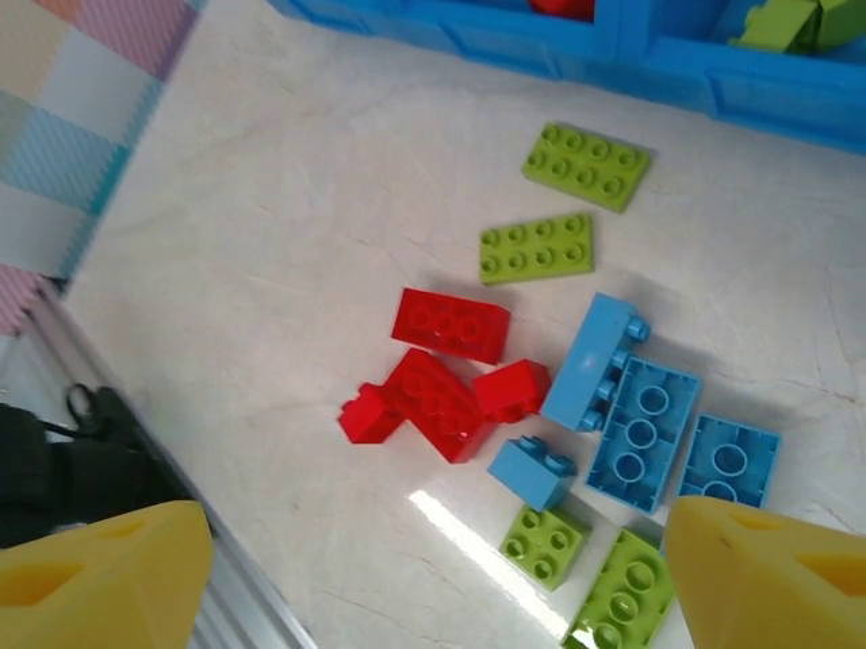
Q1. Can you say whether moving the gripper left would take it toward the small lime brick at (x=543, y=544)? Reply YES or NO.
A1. NO

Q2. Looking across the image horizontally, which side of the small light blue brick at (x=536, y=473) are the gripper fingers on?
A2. left

